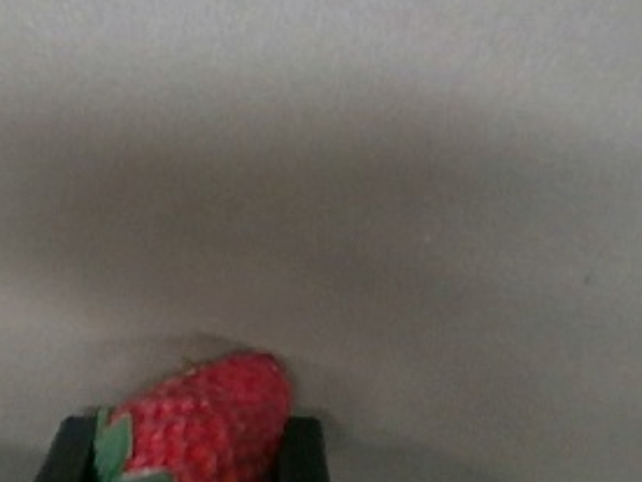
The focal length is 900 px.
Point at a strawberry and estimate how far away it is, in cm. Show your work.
Pixel: (182, 452)
Edge pixels: (96, 471), (275, 471)
Apparent span = 275 - 96 = 179 px
True span ≈ 2.8 cm
Distance from the camera = focal length × true span / apparent span = 900 × 2.8 / 179 = 14.1 cm
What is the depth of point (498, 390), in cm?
16.0
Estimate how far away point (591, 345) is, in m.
0.158
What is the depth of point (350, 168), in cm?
15.3
